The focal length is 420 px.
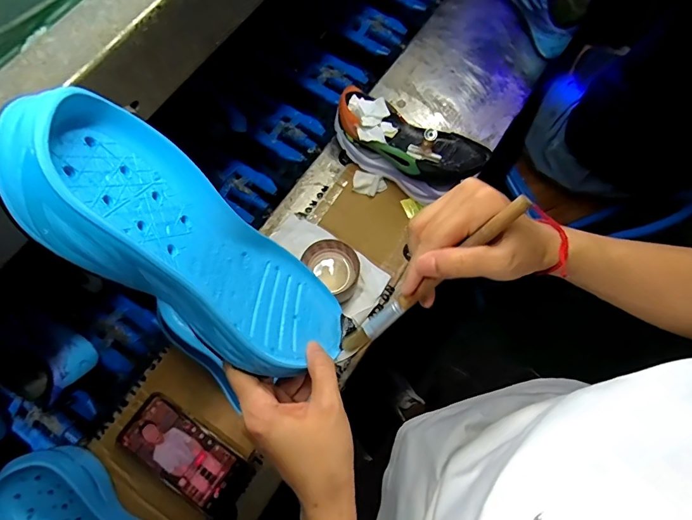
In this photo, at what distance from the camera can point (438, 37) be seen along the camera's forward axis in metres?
0.783

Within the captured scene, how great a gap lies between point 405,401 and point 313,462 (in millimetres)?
1001

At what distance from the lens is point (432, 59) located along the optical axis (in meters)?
0.765

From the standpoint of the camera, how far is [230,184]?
67.1 cm

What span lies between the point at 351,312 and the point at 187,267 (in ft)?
1.239

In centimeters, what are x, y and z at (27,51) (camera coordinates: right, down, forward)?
(-20.2, -13.2, 26.7)

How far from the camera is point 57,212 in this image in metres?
0.190

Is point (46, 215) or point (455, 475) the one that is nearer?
point (46, 215)

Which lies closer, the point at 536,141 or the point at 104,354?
the point at 104,354

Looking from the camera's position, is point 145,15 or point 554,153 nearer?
point 145,15

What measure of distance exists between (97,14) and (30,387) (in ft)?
1.567

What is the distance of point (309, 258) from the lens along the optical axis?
60.2cm

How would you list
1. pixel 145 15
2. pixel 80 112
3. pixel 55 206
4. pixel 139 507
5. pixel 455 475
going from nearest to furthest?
pixel 55 206
pixel 80 112
pixel 145 15
pixel 455 475
pixel 139 507

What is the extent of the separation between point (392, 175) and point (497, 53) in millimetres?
366

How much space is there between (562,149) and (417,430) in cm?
73.2

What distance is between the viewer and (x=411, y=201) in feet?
2.204

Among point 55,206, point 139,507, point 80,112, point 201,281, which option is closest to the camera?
point 55,206

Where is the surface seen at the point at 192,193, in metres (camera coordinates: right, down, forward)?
(-0.096, -0.042, 0.263)

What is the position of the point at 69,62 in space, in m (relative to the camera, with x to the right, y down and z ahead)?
(-0.176, -0.126, 0.268)

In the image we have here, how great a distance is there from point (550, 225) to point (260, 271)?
224 mm

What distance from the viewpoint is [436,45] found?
776 mm

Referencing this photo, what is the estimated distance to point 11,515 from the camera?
0.446 metres

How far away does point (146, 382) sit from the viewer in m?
0.561
